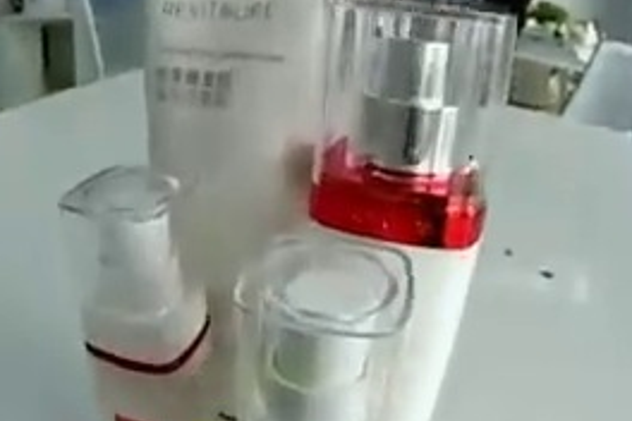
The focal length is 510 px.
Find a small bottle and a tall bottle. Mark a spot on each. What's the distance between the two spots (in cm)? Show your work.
Small bottle: pixel (142, 316), depth ≈ 11.1 cm
Tall bottle: pixel (420, 72), depth ≈ 9.5 cm
Gap across the image ≈ 7.9 cm
Depth gap = 11.1 - 9.5 = 1.6 cm
Straight-line distance = √(gap across the image² + depth gap²) = √(7.9² + 1.6²) = 8.1 cm
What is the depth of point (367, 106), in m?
0.101
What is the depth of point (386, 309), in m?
0.082
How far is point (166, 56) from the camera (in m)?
0.116
